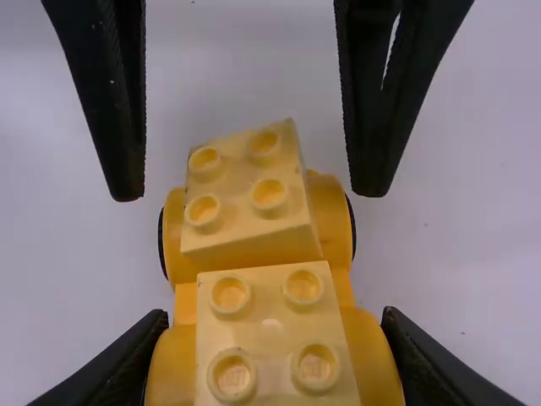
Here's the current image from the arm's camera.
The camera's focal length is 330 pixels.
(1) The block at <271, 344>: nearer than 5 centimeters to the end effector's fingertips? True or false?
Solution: True.
